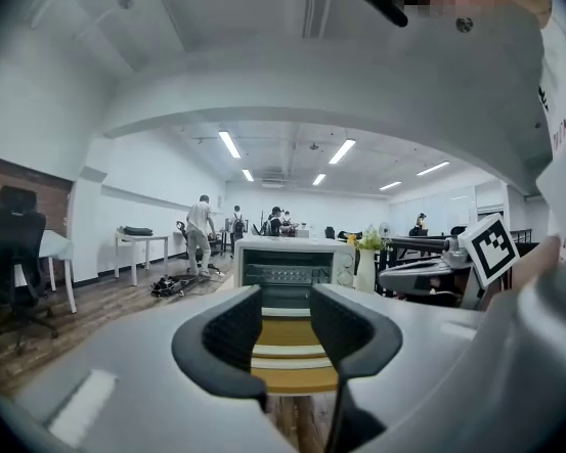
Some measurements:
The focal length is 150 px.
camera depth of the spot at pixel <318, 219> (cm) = 525
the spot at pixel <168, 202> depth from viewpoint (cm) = 321
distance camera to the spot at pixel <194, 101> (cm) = 114
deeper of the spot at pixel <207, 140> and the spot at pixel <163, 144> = spot at pixel <207, 140>
